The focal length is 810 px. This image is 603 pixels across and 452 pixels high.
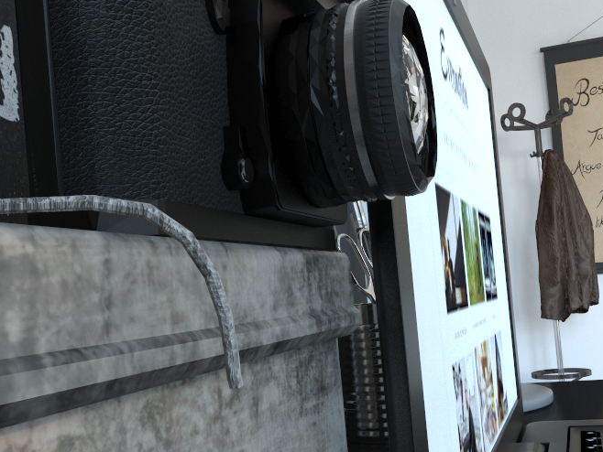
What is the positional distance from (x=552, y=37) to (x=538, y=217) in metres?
1.04

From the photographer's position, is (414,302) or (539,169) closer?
(414,302)

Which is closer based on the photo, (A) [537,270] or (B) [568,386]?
(B) [568,386]

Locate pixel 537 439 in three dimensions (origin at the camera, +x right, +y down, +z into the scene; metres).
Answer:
(0.17, 0.15, 0.58)

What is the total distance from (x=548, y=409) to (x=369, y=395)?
0.74 ft

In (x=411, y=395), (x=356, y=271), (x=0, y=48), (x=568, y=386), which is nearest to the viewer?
(x=411, y=395)

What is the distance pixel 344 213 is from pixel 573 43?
4132 mm

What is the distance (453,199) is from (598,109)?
388 centimetres

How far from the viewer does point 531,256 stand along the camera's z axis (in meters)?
4.09

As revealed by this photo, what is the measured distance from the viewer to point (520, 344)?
4083 mm

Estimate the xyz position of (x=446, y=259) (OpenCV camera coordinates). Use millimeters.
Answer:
(65, 15, 365)

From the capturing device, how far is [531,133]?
13.5ft

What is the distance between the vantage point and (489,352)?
19.3 inches

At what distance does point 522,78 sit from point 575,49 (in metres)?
0.27

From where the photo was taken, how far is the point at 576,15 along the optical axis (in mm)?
4097

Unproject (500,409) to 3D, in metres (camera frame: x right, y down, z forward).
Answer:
(0.13, 0.12, 0.52)

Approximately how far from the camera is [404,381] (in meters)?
0.25

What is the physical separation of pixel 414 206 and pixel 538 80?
4060mm

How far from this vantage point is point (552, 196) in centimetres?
353

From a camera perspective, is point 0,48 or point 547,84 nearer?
point 0,48

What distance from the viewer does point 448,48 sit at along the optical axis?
0.45 metres

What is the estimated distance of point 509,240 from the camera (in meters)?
4.13

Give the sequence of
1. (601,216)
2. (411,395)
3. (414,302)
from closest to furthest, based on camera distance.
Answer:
1. (411,395)
2. (414,302)
3. (601,216)
